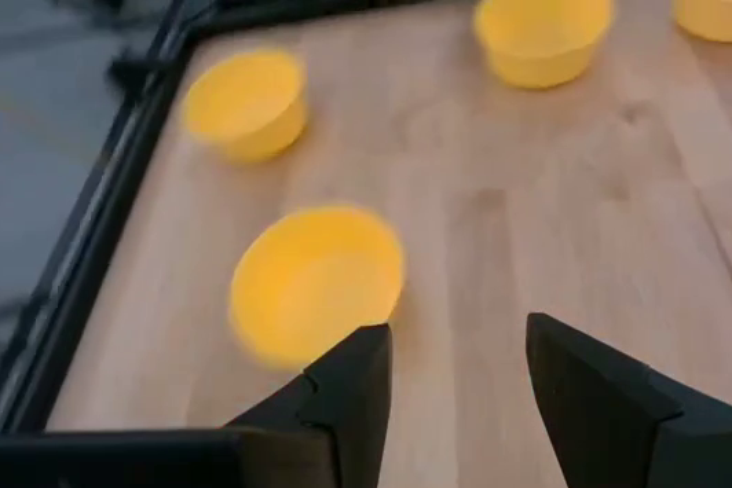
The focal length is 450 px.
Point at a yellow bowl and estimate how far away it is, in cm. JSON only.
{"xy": [314, 281], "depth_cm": 33.2}
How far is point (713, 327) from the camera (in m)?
0.277
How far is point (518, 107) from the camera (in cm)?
40.4
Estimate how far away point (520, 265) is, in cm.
32.2
